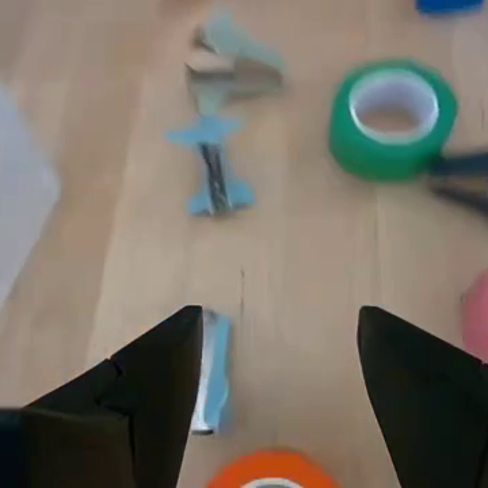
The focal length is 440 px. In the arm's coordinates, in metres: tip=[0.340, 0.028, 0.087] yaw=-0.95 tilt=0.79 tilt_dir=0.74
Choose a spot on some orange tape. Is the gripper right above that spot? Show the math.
Orange tape: at (269, 465)
Where the gripper would land: (288, 381)
Error right in the image ≈ -0.009 m
Error up in the image ≈ -0.033 m
Image right, in the arm's axes = (cos(yaw), sin(yaw)) = (cos(-0.95), sin(-0.95)) = (0.582, -0.813)
Image up, in the arm's axes = (-sin(yaw), cos(yaw)) = (0.813, 0.582)
Move = error right · image right + error up · image up = -0.009 · (0.582, -0.813) + (-0.033) · (0.813, 0.582) = (-0.032, -0.012) m
New position = tip + move = (0.340, 0.028) + (-0.032, -0.012) = (0.308, 0.016) m
Length of the move = √((-0.032)² + (-0.012)²) = 0.034 m
Lined up (within 0.02 m)? 0.034 ≥ 0.02, so no
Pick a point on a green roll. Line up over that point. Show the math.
Green roll: at (395, 83)
Where the gripper would land: (288, 381)
Error right in the image ≈ 0.063 m
Error up in the image ≈ 0.144 m
Image right, in the arm's axes = (cos(yaw), sin(yaw)) = (cos(-0.95), sin(-0.95)) = (0.582, -0.813)
Image up, in the arm's axes = (-sin(yaw), cos(yaw)) = (0.813, 0.582)
Move = error right · image right + error up · image up = 0.063 · (0.582, -0.813) + 0.144 · (0.813, 0.582) = (0.154, 0.033) m
New position = tip + move = (0.340, 0.028) + (0.154, 0.033) = (0.494, 0.061) m
Length of the move = √(0.154² + 0.033²) = 0.157 m
Lined up before moving (within 0.02 m)? 0.157 ≥ 0.02, so no
